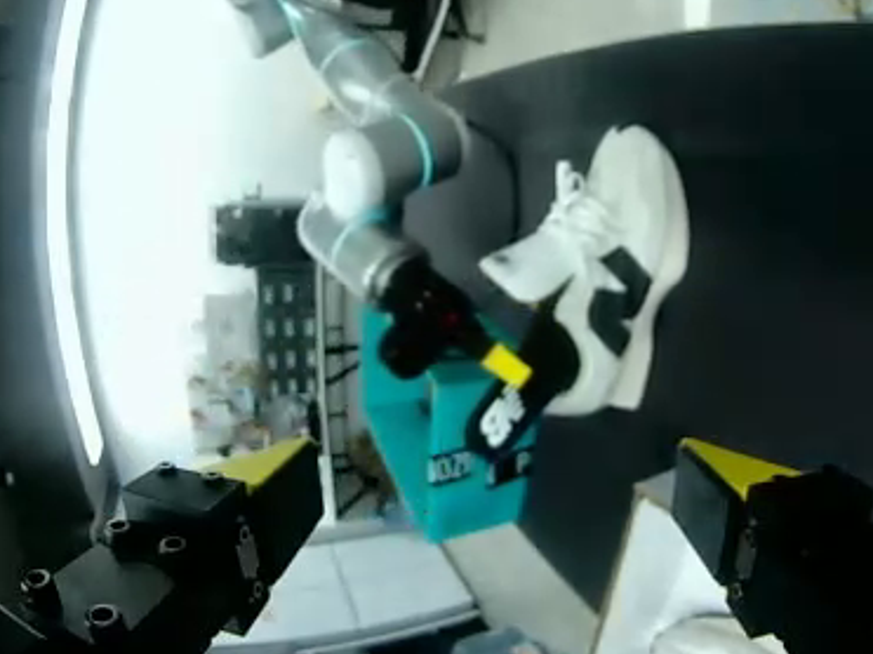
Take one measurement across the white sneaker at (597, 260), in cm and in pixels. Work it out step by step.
Actual size ≈ 21.7 cm
Edge pixels: (558, 172), (649, 373)
Apparent size = √((649 - 558)² + (373 - 172)²) = 221 px
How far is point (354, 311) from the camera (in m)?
3.476
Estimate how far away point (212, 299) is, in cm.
278.6
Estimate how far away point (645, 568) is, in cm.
38.2
